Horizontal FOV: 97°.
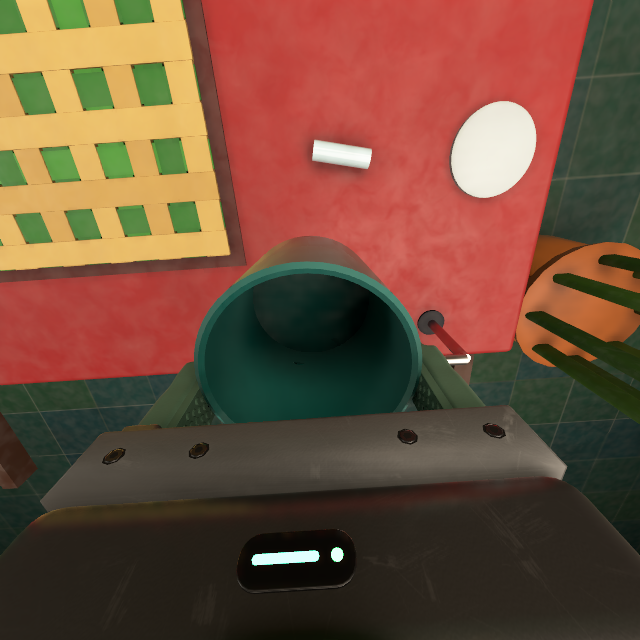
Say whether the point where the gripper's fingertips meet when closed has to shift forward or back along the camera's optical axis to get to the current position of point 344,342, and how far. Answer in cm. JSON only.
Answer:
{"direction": "forward", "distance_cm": 3.8}

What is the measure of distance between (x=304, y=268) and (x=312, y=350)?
0.385ft

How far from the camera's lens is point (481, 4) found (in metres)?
0.345

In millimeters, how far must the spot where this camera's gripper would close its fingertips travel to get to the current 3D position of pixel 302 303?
36

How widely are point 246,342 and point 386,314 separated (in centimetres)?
8.1

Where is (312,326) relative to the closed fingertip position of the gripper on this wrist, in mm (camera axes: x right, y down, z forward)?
(-1, -9, 32)

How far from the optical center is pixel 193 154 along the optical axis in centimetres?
39.1

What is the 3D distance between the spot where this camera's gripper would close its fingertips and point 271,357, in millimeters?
33

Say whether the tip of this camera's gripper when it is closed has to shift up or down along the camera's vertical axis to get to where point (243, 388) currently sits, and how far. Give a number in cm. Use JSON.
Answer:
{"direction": "down", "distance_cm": 2.1}

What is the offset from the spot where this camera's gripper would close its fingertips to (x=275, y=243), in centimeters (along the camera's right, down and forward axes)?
(-6.8, -13.8, 29.0)

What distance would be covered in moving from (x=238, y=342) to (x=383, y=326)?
0.261 ft

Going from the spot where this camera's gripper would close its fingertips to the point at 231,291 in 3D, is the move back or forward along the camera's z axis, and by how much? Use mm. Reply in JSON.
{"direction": "back", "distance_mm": 67}

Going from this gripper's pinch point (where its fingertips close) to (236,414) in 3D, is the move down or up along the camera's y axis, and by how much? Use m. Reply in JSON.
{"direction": "down", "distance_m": 0.029}

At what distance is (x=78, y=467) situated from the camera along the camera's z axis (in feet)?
0.215

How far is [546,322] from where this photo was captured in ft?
2.840

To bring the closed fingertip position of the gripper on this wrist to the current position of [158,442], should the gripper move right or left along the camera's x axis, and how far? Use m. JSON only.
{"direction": "left", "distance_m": 0.037}

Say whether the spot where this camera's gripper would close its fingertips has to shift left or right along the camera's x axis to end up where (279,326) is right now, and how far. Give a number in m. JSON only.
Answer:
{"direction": "left", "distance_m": 0.024}

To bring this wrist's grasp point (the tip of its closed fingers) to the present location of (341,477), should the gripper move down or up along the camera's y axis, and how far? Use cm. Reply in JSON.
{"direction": "down", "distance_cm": 1.9}

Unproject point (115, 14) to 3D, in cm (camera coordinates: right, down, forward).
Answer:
(-24.4, -36.4, 33.3)

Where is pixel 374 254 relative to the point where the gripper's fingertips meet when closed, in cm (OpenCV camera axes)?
(9.5, -12.2, 30.0)
